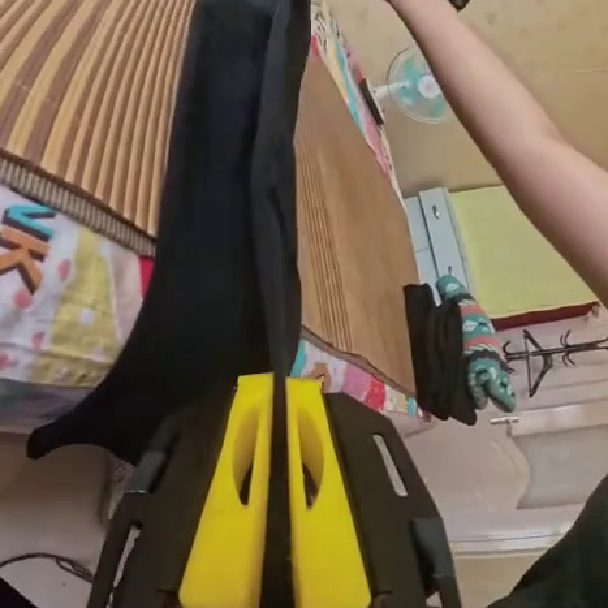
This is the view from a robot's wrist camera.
pixel column 473, row 227 camera distance: 2.53 meters
depth at pixel column 600, row 341: 2.14 meters
straight-line distance pixel column 491, row 214 to pixel column 382, row 315: 2.24 meters
camera range to pixel column 500, row 486: 2.21 meters
estimated depth of pixel column 491, row 214: 2.51 meters
pixel column 475, row 258 z-depth: 2.47 meters
